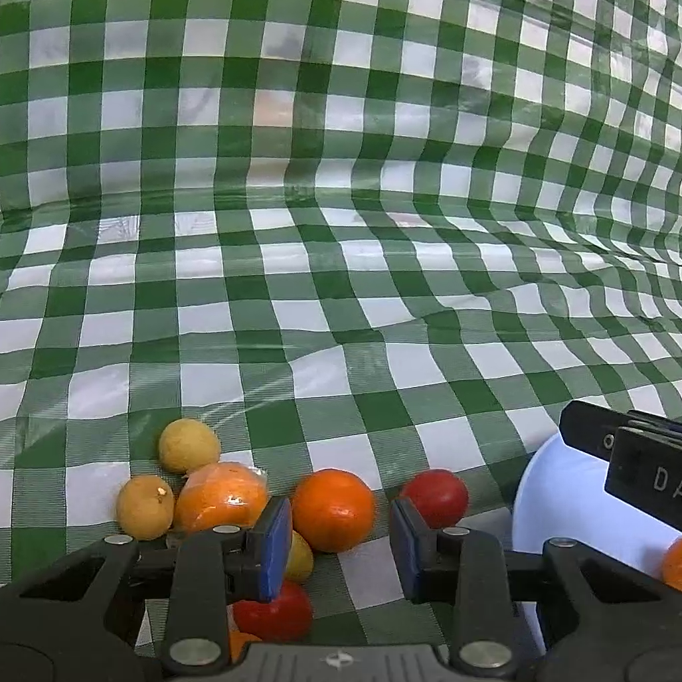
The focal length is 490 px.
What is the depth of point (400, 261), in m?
0.367
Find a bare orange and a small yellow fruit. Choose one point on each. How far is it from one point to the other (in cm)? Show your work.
Bare orange: pixel (332, 507), depth ≈ 20.4 cm
Small yellow fruit: pixel (144, 501), depth ≈ 18.9 cm
Gap in the image plane ≈ 7.8 cm
Depth gap = 20.4 - 18.9 = 1.5 cm
Distance = √(gap in the image plane² + depth gap²) = √(7.8² + 1.5²) = 7.9 cm
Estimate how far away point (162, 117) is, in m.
0.324
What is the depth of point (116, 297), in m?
0.293
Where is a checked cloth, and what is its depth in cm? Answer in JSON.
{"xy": [354, 207], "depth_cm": 41.4}
